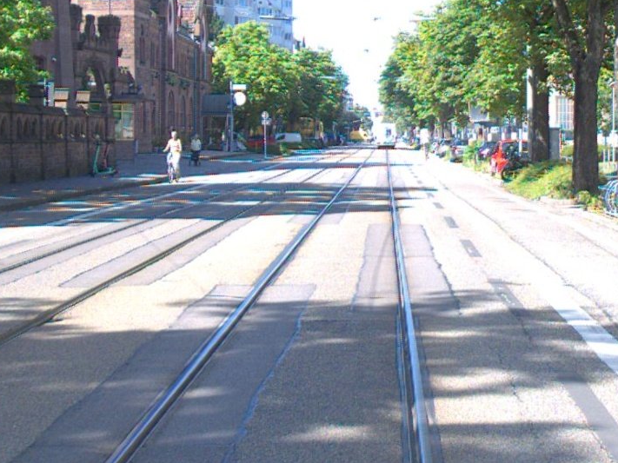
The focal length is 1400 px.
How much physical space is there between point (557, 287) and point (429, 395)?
19.3ft

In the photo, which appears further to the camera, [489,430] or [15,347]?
[15,347]

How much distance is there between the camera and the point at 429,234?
21147mm

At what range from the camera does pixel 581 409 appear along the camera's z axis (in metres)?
7.88

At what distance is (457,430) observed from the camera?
7358 millimetres

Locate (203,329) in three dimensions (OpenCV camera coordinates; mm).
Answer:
(-806, 723, 11070)

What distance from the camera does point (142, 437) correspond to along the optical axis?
7.15 m

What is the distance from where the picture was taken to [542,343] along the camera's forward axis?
10.4m

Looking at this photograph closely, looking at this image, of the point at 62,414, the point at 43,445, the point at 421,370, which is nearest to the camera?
the point at 43,445

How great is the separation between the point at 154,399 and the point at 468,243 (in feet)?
38.8

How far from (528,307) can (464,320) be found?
3.42 feet

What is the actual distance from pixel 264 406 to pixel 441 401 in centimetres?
101

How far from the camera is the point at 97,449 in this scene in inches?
275

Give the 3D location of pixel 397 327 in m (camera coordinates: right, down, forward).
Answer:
(0.70, 0.72, 11.12)

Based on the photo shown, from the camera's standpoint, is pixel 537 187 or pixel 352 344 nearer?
pixel 352 344

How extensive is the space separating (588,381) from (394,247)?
10.3 meters

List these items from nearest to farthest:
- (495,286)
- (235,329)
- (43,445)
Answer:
(43,445), (235,329), (495,286)

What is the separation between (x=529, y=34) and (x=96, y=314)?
34185 millimetres

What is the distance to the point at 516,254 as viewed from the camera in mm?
18083

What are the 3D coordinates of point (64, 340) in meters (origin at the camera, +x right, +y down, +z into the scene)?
(-1.79, 0.76, 10.58)

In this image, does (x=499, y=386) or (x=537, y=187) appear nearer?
(x=499, y=386)

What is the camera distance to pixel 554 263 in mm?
16667

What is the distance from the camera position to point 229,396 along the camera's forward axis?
27.3ft
